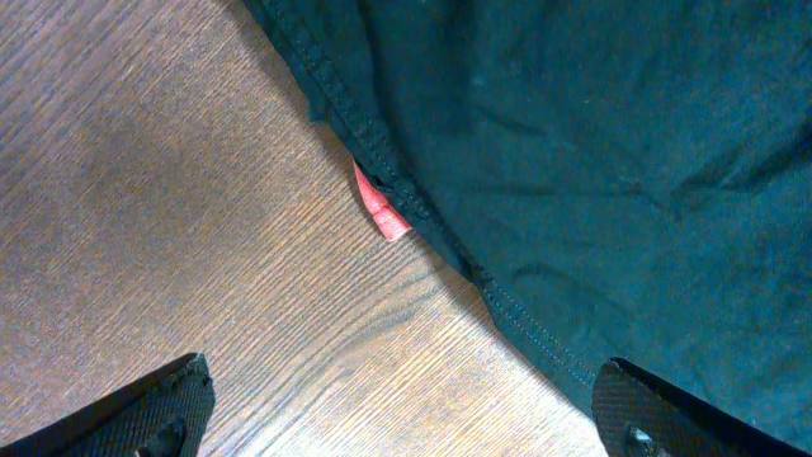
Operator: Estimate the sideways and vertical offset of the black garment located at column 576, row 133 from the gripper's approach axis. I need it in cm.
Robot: 8.5 right, then 2.9 up
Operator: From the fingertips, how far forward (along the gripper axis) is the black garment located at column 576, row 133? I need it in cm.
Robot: 13.2
